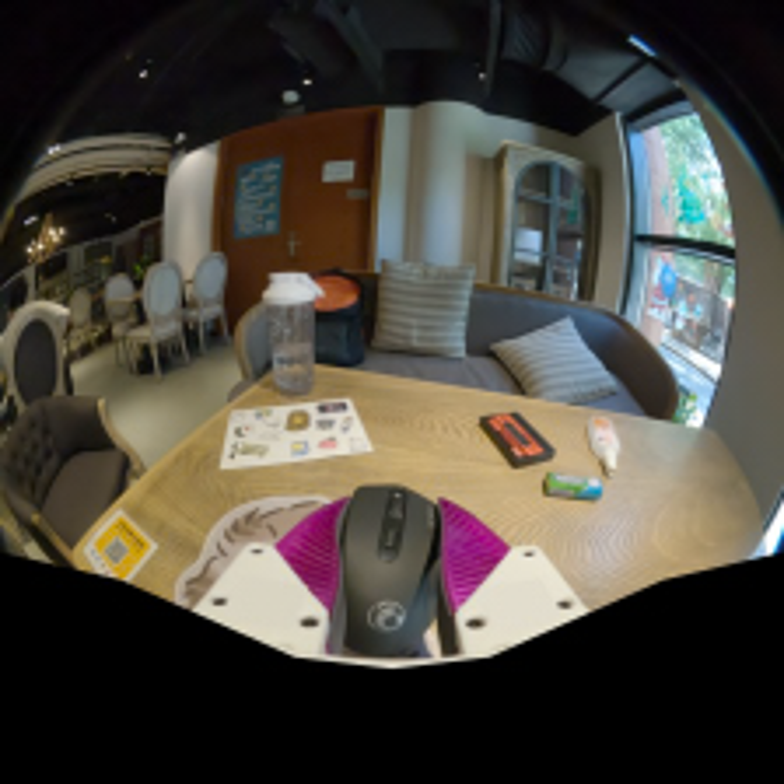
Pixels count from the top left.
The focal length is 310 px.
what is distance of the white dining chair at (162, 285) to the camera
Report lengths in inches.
approximately 77.9 in

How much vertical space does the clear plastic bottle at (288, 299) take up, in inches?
approximately 8.5 in

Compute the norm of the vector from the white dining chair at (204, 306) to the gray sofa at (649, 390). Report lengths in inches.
approximately 142.4 in

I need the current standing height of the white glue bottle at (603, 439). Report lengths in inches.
approximately 1.0 in

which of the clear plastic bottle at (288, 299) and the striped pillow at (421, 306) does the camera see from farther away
the striped pillow

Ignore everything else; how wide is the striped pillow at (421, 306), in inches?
approximately 15.7 in

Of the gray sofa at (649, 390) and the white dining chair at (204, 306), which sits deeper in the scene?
the white dining chair

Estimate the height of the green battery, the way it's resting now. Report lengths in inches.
approximately 0.9 in

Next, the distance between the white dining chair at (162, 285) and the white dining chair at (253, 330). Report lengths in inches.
approximately 70.1 in

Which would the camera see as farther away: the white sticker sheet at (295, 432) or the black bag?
the black bag

